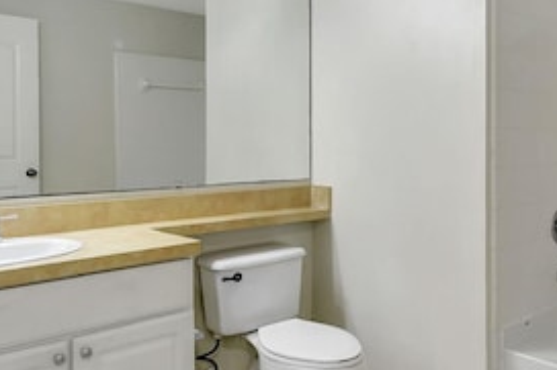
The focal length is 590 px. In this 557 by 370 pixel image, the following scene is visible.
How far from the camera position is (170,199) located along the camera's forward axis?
2464 millimetres

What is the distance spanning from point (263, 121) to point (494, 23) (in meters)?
1.13

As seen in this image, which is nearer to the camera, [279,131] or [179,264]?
[179,264]

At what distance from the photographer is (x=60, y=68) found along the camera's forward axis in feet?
7.37

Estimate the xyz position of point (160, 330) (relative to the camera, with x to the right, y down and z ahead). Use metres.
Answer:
(-0.34, 0.43, 1.90)

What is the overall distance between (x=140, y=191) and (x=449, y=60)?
4.31 feet

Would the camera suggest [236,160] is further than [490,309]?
Yes

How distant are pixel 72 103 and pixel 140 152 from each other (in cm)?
31

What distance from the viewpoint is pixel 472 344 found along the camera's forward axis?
2.17m

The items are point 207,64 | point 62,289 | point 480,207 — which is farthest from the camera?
point 207,64

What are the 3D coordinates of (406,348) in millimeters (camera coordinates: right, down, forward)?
(538, 661, 2440)

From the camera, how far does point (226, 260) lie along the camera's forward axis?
241 centimetres

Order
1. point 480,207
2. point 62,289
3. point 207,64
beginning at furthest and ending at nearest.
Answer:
point 207,64, point 480,207, point 62,289

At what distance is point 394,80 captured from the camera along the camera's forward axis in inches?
93.2

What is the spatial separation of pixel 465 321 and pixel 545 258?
467 millimetres

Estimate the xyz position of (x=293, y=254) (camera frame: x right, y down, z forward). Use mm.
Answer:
(80, 283, 2544)

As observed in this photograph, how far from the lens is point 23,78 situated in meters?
2.18

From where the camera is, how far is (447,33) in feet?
7.00

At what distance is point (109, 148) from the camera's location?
2358 millimetres

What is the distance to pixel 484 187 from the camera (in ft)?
6.78

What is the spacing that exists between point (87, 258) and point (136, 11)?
1.11m

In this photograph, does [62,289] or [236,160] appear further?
[236,160]

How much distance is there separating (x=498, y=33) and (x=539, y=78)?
1.12ft
